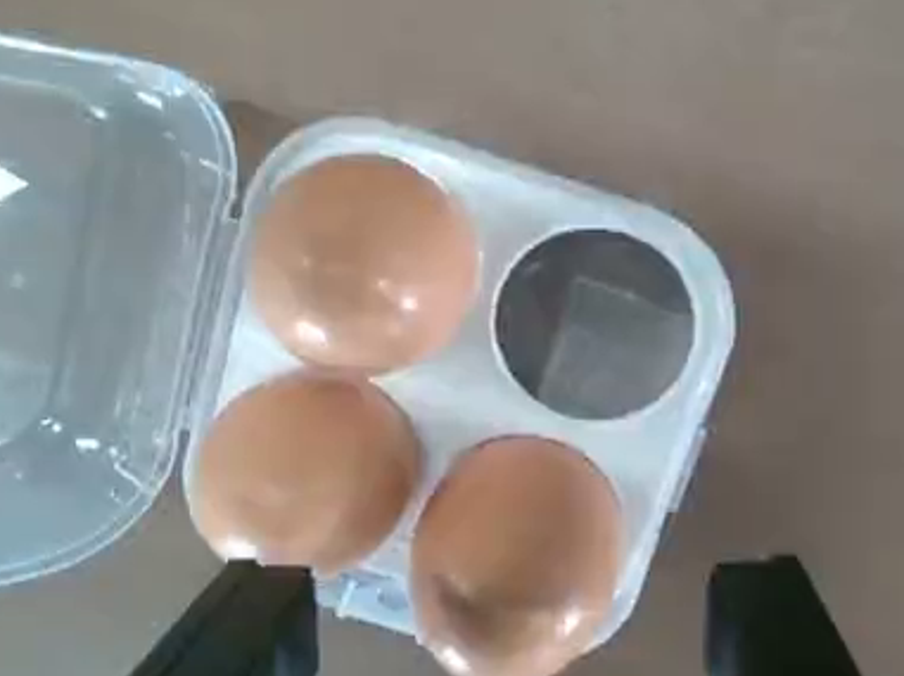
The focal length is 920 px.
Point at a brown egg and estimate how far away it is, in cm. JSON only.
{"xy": [518, 530], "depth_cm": 18.0}
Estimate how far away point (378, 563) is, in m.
0.201
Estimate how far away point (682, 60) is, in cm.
20.7
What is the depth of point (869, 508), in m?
0.226
